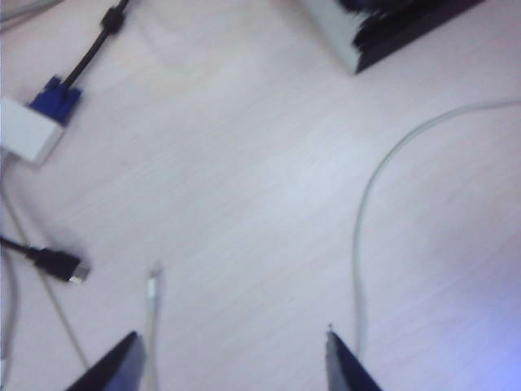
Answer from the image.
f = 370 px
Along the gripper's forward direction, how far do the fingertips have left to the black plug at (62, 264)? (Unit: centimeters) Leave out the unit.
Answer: 16.6
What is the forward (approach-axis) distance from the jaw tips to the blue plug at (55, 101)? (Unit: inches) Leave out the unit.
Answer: 10.2
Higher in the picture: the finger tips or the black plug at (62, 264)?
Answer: the black plug at (62, 264)
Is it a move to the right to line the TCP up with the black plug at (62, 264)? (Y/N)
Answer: N
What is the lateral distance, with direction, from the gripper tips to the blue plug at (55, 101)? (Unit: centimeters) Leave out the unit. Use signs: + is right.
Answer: -17.9
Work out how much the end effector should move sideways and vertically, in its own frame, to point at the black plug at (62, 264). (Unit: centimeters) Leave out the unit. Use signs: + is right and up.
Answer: -15.5, -11.1
